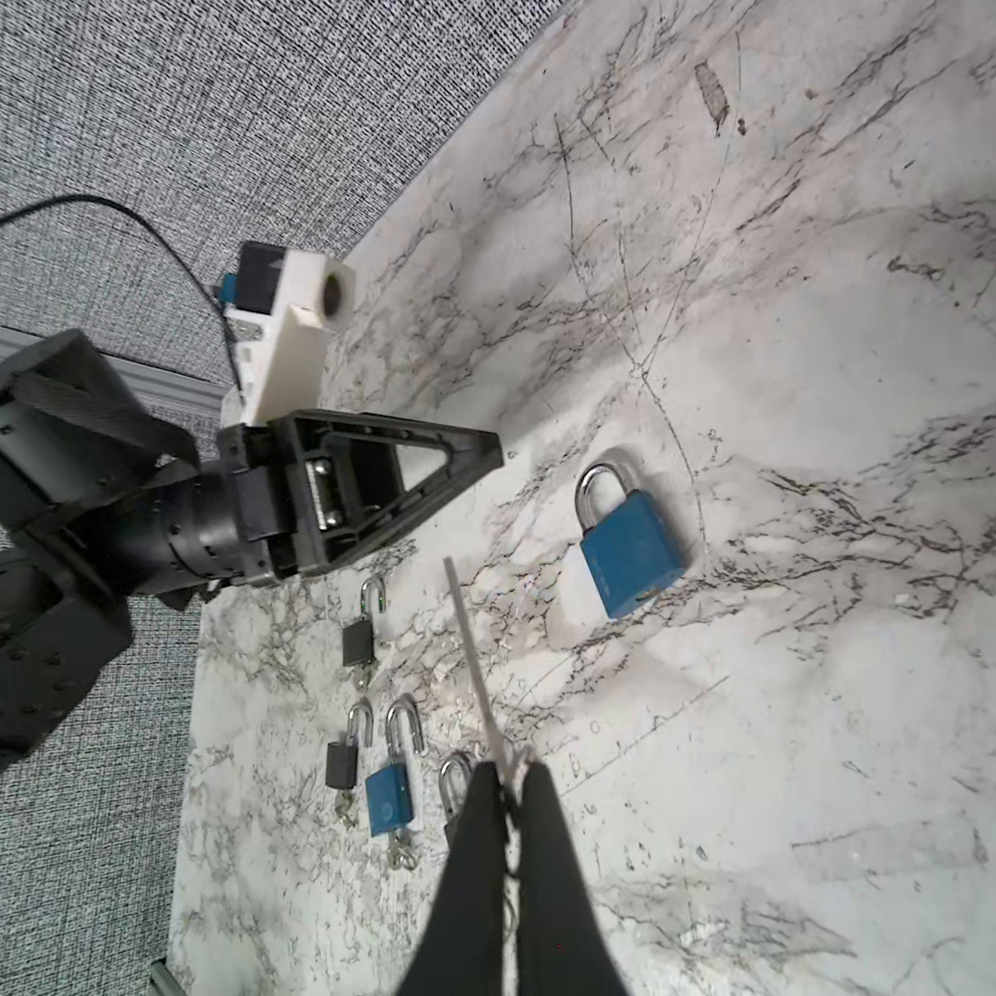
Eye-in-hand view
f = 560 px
Can you confirm whether the blue padlock at (628, 548) is wider than 20 millimetres? Answer in JSON. Answer: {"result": true}
can you tell me if the blue lock at (390, 811) is down or up from the blue padlock at (628, 548) in the picture? Answer in JSON. Answer: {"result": "down"}
quick one: does the blue padlock at (628, 548) move right or left to get to the blue lock at (390, 811)? Answer in JSON. Answer: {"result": "left"}
